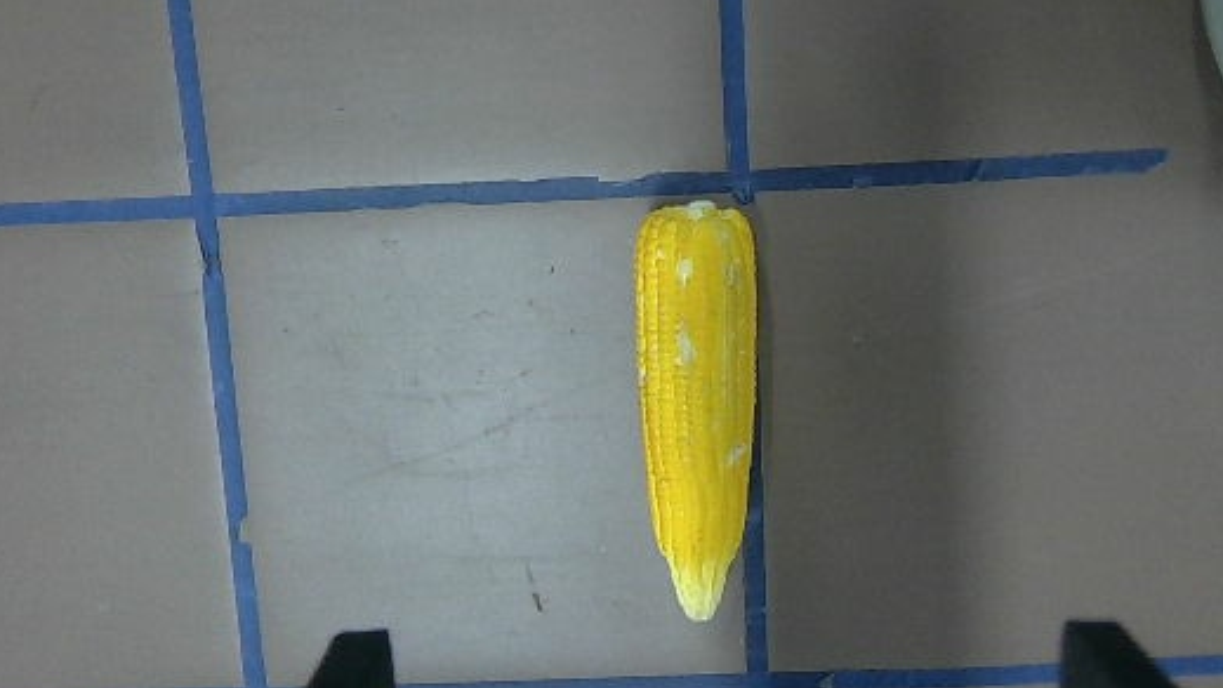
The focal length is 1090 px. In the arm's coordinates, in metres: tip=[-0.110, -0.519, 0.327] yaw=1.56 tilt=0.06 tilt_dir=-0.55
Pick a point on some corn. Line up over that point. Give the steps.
Corn: at (698, 274)
Where the gripper would land: (685, 298)
Error right in the image ≈ 0.005 m
Error up in the image ≈ 0.009 m
Image right, in the arm's axes = (cos(yaw), sin(yaw)) = (cos(1.56), sin(1.56)) = (0.011, 1.000)
Image up, in the arm's axes = (-sin(yaw), cos(yaw)) = (-1.000, 0.011)
Move = error right · image right + error up · image up = 0.005 · (0.011, 1.000) + 0.009 · (-1.000, 0.011) = (-0.009, 0.005) m
New position = tip + move = (-0.110, -0.519) + (-0.009, 0.005) = (-0.119, -0.514) m
Length of the move = √((-0.009)² + 0.005²) = 0.010 m
Lined up already (within 0.02 m)? 0.010 < 0.02, so yes
